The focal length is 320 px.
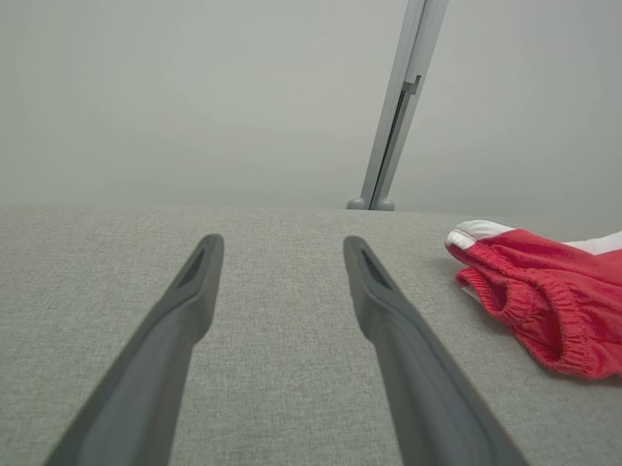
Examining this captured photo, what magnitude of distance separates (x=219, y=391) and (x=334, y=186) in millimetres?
564

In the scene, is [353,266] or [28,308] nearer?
[353,266]

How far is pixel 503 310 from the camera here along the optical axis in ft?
0.78

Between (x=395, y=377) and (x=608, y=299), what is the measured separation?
232mm

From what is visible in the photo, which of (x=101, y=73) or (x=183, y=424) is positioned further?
(x=101, y=73)

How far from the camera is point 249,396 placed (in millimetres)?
179

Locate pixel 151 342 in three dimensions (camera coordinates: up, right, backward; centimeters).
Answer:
(-2.3, -3.4, -6.6)

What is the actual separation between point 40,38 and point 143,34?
6.78 inches

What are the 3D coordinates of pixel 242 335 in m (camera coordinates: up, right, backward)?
(-0.069, -0.046, -0.212)

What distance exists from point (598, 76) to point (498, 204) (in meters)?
0.32

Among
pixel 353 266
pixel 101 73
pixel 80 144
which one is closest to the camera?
pixel 353 266

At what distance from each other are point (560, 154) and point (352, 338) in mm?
787

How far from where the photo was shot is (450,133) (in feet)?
2.20

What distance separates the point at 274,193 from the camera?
2.260 feet

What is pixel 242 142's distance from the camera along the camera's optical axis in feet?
2.03

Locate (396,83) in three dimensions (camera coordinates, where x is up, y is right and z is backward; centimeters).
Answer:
(28.5, 16.3, -60.3)

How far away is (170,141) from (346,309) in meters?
0.52

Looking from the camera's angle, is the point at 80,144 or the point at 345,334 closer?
the point at 345,334

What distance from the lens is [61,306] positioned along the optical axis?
213mm

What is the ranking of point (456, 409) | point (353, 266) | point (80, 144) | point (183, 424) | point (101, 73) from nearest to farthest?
point (456, 409) < point (353, 266) < point (183, 424) < point (101, 73) < point (80, 144)

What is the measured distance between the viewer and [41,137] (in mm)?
558

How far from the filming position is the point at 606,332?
0.690 ft

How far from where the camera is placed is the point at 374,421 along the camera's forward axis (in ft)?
0.58
